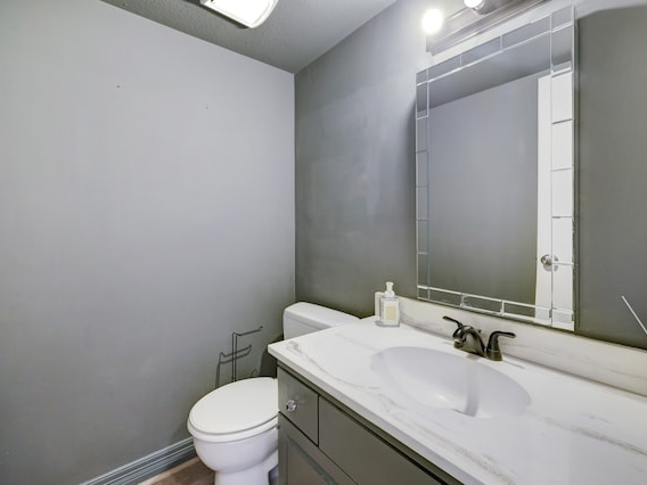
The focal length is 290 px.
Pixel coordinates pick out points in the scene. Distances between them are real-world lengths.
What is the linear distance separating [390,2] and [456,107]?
0.64 metres

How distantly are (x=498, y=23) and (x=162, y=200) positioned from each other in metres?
1.63

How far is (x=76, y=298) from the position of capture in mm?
1349

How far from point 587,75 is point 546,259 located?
529 mm

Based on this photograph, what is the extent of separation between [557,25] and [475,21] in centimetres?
28

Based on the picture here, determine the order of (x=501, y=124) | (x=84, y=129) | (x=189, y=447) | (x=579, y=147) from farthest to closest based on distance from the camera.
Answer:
(x=189, y=447) > (x=84, y=129) > (x=501, y=124) > (x=579, y=147)

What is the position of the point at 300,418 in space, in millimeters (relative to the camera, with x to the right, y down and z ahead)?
(-70, 543, 907)

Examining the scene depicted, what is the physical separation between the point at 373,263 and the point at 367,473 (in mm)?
927

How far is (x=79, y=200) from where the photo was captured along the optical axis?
4.42 feet

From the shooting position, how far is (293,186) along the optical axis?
2.01 m

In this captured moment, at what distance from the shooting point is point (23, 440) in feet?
4.15

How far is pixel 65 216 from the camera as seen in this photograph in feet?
4.34

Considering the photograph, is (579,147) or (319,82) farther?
(319,82)

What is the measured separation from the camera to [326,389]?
789 millimetres

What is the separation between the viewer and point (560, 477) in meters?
0.46

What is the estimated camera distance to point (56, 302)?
131 centimetres

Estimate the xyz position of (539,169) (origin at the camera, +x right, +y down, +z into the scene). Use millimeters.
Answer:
(681, -232, 895)

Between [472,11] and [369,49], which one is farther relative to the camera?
[369,49]

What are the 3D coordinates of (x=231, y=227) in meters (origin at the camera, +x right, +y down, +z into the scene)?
(-0.54, -0.09, 1.76)

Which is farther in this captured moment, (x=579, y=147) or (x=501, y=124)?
(x=501, y=124)

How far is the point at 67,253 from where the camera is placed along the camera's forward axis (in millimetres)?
1330

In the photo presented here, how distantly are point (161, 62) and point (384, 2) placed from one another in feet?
3.73

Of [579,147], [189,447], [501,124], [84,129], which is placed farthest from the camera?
[189,447]
